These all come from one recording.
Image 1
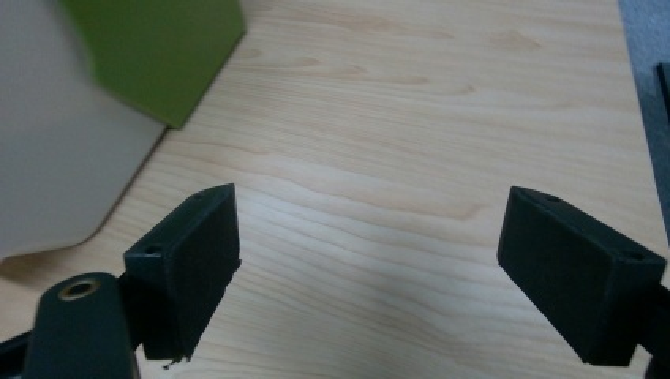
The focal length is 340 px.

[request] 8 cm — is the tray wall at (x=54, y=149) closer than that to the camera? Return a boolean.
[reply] False
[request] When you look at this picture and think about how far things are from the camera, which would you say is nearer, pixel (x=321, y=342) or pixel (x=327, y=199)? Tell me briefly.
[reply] It's pixel (x=321, y=342).
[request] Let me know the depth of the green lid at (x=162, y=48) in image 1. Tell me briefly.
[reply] I'd say 20.2 cm.
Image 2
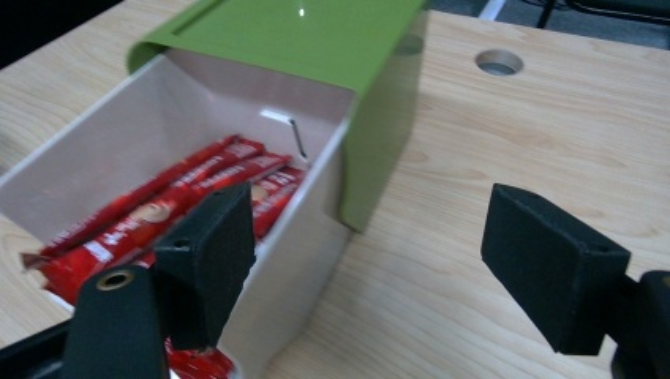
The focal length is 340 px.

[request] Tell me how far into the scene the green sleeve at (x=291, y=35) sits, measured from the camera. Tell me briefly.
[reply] Close to 19.5 cm.
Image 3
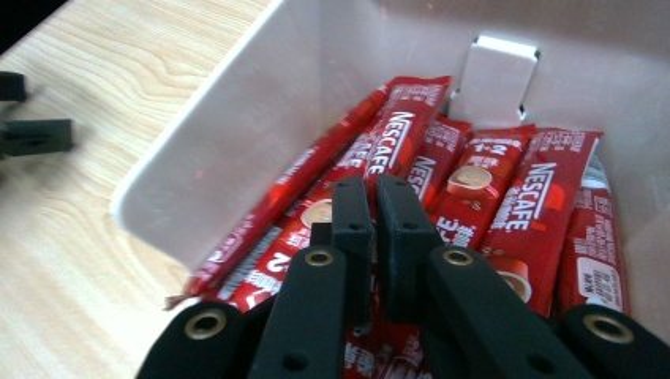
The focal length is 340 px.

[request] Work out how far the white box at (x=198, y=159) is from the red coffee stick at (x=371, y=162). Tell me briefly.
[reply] It comes to 5.5 cm.
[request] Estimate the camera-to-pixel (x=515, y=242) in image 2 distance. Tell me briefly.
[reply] Maybe 8.6 cm.
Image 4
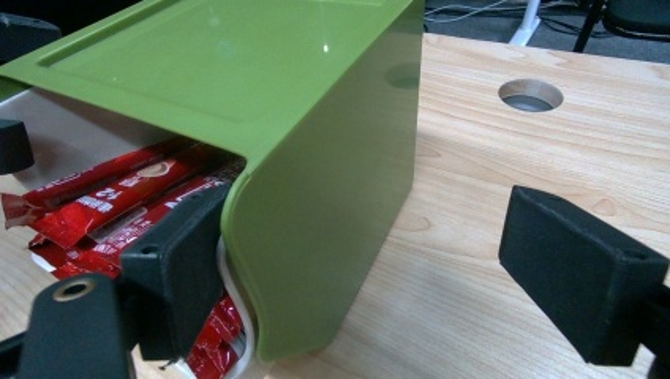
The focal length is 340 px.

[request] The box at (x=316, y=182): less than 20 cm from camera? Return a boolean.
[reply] True
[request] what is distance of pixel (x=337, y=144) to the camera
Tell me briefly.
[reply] Maybe 11.6 cm.
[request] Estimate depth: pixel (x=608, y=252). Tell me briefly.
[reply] 6.3 cm from the camera.
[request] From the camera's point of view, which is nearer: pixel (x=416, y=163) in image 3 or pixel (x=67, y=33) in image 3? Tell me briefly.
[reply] Pretty sure it's pixel (x=416, y=163) in image 3.
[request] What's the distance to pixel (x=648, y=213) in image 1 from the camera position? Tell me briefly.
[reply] Roughly 18.8 cm from the viewpoint.
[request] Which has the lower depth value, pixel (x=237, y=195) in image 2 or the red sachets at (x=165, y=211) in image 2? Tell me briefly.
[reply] Pixel (x=237, y=195) in image 2 sits closer.
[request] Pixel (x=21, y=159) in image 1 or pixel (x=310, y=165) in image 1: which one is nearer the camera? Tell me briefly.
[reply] Pixel (x=21, y=159) in image 1 is the nearer one.
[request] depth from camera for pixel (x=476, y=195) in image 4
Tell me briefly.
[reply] The camera is 22.9 cm from pixel (x=476, y=195) in image 4.
